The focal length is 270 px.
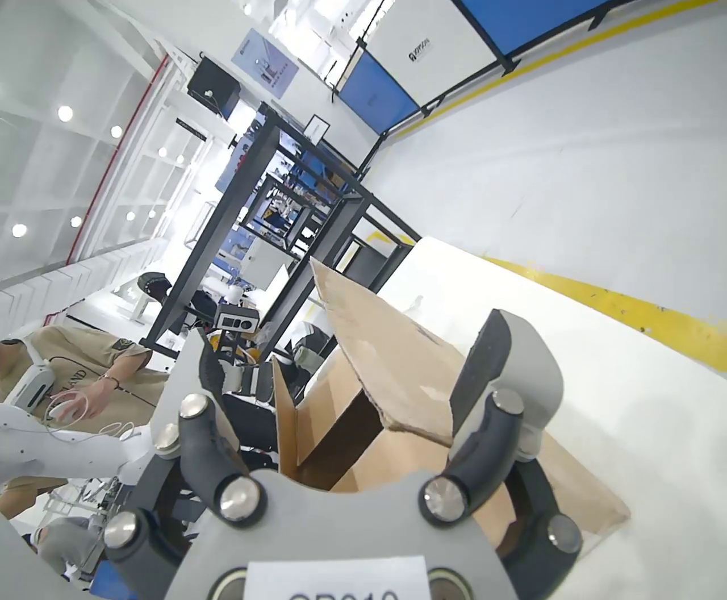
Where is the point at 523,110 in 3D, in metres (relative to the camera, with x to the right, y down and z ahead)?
(1.010, -1.118, 1.544)

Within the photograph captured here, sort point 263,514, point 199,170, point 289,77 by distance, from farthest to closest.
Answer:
point 199,170
point 289,77
point 263,514

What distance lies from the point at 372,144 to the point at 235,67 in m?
1.904

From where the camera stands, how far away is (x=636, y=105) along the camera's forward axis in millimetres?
954

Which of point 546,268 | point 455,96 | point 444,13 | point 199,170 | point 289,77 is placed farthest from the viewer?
point 199,170

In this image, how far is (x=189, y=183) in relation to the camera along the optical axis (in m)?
4.779

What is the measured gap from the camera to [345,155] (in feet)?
12.053

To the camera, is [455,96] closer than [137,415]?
No

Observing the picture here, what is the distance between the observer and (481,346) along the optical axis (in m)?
0.091

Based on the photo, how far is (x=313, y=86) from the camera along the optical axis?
3352mm

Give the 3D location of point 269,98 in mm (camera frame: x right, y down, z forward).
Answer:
(-1075, -2501, 3331)

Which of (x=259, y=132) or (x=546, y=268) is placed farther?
(x=546, y=268)

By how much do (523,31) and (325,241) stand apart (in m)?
2.074

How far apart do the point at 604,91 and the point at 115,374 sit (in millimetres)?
2269

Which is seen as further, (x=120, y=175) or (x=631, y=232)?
(x=120, y=175)

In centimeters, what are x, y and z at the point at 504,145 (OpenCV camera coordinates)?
(86.7, -88.2, 152.8)

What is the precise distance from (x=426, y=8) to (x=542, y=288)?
2.619 m

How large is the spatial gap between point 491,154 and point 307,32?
4061mm

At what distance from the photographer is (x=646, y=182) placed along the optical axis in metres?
0.818

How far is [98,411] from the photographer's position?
775mm

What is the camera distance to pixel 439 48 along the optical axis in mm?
2101

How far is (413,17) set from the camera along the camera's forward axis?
6.516 feet

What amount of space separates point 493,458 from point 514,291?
1.324 feet
